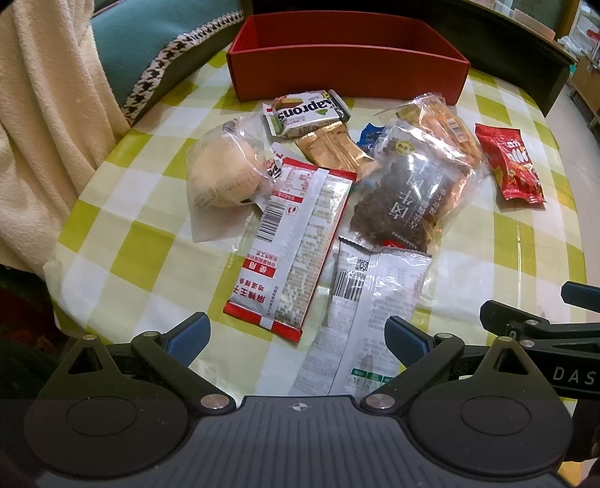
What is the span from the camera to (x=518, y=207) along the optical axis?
0.22 meters

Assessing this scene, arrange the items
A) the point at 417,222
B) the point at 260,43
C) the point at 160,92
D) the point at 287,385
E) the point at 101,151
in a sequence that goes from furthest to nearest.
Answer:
the point at 260,43, the point at 160,92, the point at 101,151, the point at 417,222, the point at 287,385

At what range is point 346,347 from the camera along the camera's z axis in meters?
0.17

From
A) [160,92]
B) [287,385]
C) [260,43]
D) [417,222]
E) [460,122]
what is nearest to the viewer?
[287,385]

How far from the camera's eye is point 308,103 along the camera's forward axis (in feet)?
0.87

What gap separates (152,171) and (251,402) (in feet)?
0.91

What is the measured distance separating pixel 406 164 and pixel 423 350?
16.2cm

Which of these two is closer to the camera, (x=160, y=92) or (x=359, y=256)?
(x=359, y=256)

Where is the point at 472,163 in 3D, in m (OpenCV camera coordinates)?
(0.159, -0.083, 0.213)

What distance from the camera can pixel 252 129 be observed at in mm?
280

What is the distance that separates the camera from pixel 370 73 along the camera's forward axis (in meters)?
0.26

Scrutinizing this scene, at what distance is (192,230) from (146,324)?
0.09 m

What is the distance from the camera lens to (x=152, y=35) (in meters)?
0.23

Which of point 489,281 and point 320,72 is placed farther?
point 320,72

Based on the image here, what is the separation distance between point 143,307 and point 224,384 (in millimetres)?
94

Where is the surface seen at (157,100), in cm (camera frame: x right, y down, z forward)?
(-19.6, -21.0, 30.6)

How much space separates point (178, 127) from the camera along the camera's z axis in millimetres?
289

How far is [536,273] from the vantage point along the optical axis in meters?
0.19

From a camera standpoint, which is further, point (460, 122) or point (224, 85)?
point (224, 85)

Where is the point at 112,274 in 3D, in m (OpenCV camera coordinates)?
(-0.173, 0.020, 0.216)

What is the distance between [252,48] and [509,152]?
0.37 m

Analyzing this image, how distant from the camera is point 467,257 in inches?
8.14

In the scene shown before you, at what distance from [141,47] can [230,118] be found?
154 mm
